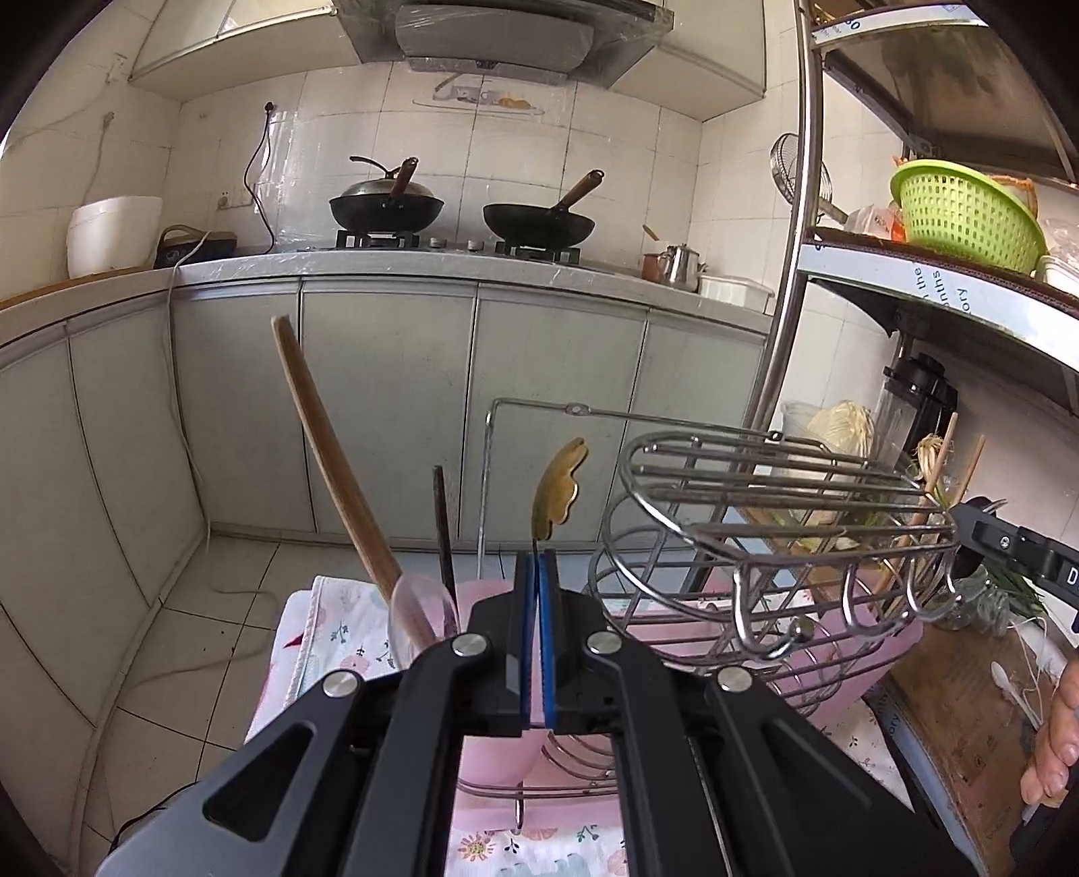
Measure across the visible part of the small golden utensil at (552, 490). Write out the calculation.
Physical span ≈ 1.2 cm
Endpoints: (538, 484), (575, 501)
Span in pixels = √((575 - 538)² + (501 - 484)²) = 41 px
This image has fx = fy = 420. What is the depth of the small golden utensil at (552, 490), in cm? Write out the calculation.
Distance = focal length · physical span / span in pixels = 420 · 1.2 / 41 = 12.3 cm
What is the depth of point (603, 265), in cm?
134.9
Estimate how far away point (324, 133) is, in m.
0.949
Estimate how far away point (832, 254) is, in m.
0.364
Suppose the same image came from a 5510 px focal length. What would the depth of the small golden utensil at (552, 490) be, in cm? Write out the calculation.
Distance = focal length · physical span / span in pixels = 5510 · 1.2 / 41 = 161.3 cm
